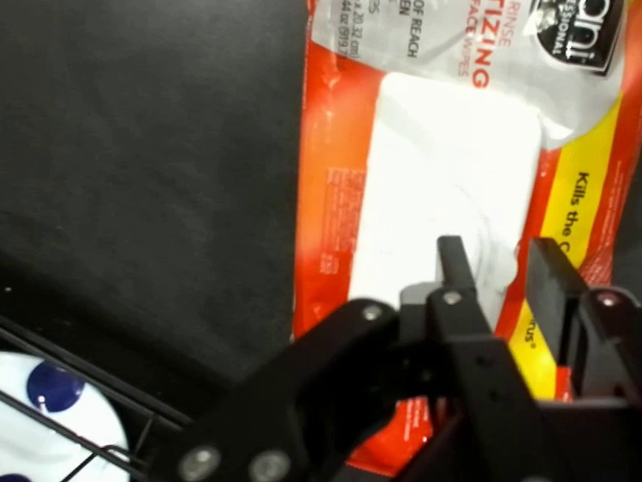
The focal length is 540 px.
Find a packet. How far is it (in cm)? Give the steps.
Pixel: (487, 50)
Edge pixels: (300, 166), (631, 174)
Size in pixels = √((631 − 300)² + (174 − 166)²) = 331 px
Physical size ≈ 12.7 cm
Depth = focal length × physical size ÷ size in pixels = 540 × 12.7 ÷ 331 = 20.7 cm
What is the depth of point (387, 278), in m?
0.219
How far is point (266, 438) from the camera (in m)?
0.084
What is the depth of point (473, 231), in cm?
20.0
